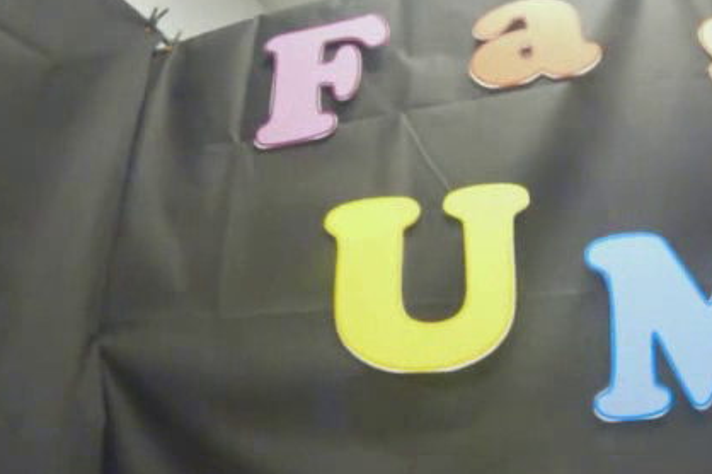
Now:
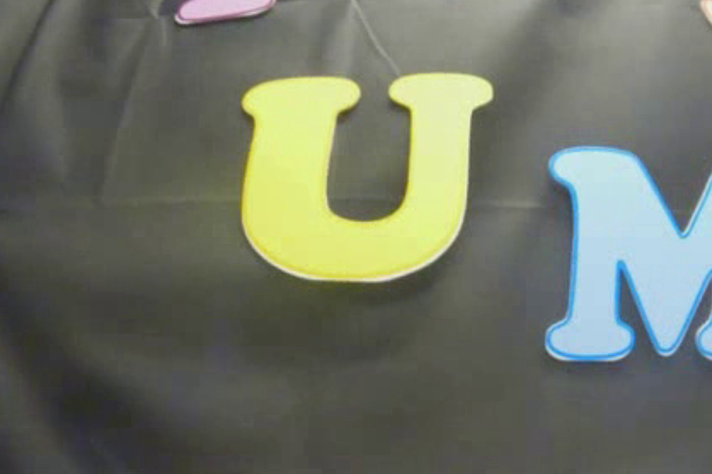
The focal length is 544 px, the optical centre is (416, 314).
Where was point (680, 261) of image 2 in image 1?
[709, 326]
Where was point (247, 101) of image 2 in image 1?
[328, 223]
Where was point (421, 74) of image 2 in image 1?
[468, 186]
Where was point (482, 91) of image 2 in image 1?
[520, 197]
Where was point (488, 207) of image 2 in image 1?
[536, 297]
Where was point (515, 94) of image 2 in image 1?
[549, 191]
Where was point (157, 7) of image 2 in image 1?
[237, 132]
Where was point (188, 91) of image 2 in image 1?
[276, 211]
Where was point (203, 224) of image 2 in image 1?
[305, 330]
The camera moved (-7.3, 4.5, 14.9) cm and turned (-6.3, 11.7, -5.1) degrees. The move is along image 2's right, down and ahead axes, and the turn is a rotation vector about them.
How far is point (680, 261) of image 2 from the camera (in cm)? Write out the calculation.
Match in image 1: (709, 326)
Lens distortion: too large to triangulate
Depth by eye ≈ 67.5 cm
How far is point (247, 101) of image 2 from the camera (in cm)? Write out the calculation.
Match in image 1: (328, 223)
Lens distortion: too large to triangulate
Depth by eye ≈ 70.8 cm
